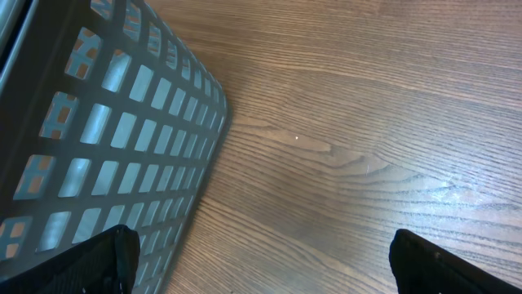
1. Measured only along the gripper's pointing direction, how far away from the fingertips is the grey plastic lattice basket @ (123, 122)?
roughly 104 millimetres
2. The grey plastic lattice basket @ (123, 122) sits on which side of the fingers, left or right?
left
